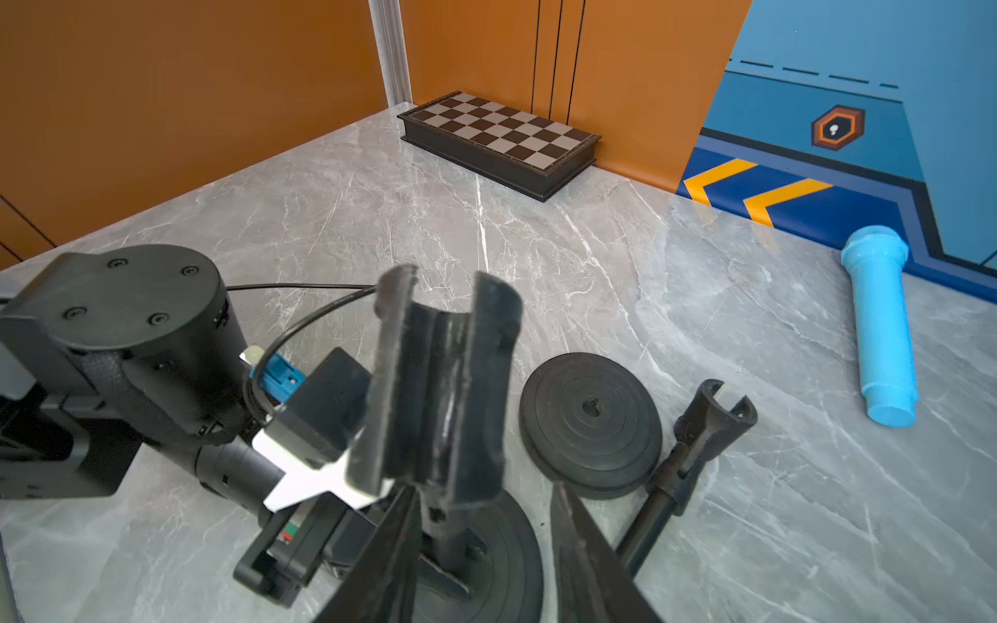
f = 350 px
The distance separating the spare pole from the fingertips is 19.2 cm.
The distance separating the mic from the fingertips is 41.3 cm.
